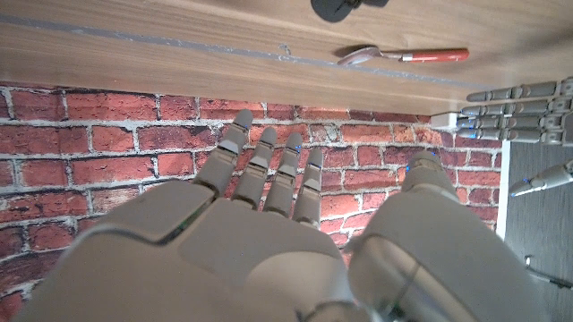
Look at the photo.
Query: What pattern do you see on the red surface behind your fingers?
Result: A brick pattern
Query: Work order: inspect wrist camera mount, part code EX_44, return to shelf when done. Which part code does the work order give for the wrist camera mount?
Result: The part code for the wrist camera mount is EX_44.
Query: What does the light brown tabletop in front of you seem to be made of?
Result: Wood
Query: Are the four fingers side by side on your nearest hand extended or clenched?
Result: Extended
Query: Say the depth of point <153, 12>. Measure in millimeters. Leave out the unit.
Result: 218
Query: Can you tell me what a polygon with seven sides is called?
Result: A heptagon
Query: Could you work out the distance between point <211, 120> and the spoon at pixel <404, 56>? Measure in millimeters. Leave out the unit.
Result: 475
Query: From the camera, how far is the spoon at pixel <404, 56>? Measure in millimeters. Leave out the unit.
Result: 298
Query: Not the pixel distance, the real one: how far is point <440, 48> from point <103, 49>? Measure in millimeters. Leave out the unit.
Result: 494
